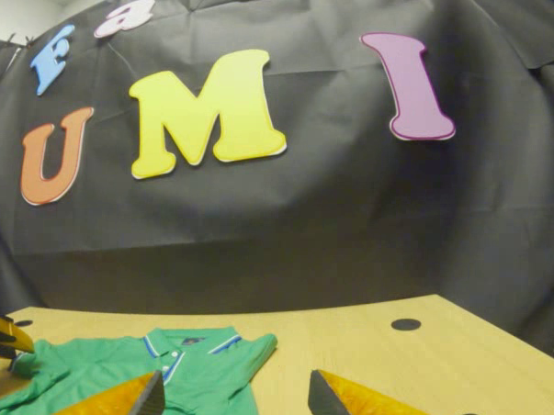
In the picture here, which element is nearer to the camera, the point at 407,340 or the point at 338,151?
the point at 407,340

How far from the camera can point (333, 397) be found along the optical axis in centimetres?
10.3

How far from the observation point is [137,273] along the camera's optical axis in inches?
23.21

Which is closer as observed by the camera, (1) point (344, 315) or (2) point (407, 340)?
(2) point (407, 340)

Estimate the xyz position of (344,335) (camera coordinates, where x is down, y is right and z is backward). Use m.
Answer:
(0.232, 0.119, -0.431)

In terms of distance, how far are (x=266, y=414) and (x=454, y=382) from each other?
0.235 meters

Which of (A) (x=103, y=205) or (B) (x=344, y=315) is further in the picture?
(A) (x=103, y=205)

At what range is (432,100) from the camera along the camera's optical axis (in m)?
0.510

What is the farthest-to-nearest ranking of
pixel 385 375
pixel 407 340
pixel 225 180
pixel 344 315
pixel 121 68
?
pixel 121 68, pixel 225 180, pixel 344 315, pixel 407 340, pixel 385 375

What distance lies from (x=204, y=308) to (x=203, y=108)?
504mm

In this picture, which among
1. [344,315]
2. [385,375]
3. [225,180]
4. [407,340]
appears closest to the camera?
[385,375]

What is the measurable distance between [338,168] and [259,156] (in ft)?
0.509

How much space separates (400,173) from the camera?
1.743 ft

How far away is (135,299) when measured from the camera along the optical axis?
0.595 m

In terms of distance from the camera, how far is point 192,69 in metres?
0.639

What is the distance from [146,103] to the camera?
0.643m

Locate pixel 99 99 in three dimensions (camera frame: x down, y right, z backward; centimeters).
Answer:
(-37.7, -48.5, -68.2)

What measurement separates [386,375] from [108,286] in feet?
2.054

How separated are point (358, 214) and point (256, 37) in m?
0.546

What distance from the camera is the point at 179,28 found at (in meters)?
0.681

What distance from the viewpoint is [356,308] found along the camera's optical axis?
55.1 centimetres

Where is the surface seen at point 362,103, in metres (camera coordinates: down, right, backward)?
(-0.240, 0.175, -0.540)

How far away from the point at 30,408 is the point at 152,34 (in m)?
1.037
